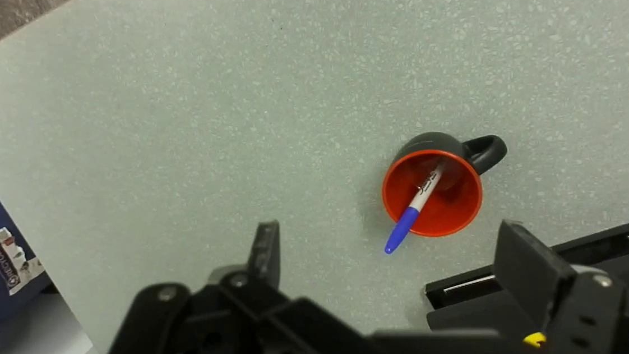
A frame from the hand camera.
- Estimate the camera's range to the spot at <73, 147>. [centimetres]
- Approx. 61.2 centimetres.
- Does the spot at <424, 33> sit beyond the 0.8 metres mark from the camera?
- No.
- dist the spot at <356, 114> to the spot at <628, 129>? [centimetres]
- Approx. 25.9 centimetres.
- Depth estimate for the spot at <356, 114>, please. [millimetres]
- Approx. 466 millimetres.
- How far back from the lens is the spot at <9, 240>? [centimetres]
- Approx. 134.8 centimetres.
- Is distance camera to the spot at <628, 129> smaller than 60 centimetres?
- Yes.
